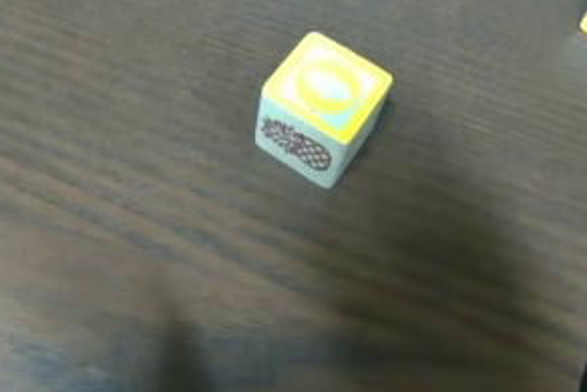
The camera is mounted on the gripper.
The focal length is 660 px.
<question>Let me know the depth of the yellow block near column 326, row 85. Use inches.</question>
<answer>Its depth is about 7.6 inches.</answer>
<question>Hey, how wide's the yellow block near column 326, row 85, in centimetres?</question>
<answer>Roughly 3.0 centimetres.</answer>
